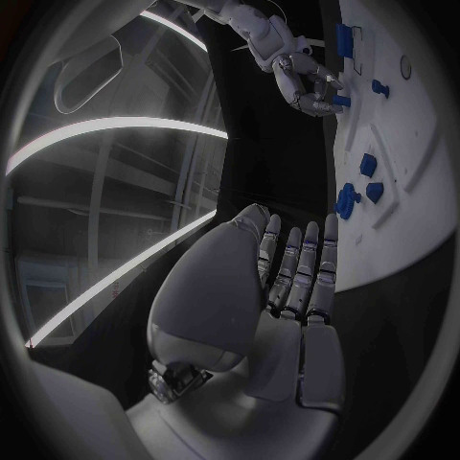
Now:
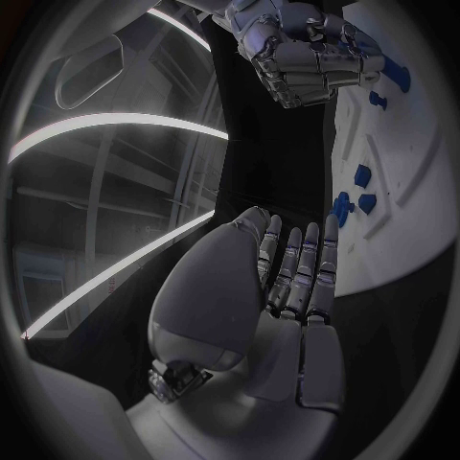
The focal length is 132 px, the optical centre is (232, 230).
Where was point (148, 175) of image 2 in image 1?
[148, 178]
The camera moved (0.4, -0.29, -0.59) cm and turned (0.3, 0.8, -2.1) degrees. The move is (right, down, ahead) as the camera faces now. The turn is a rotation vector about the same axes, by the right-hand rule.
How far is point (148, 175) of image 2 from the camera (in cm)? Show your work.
Match in image 1: (148, 178)
Lens distortion: too large to triangulate
Depth ≈ 171.5 cm
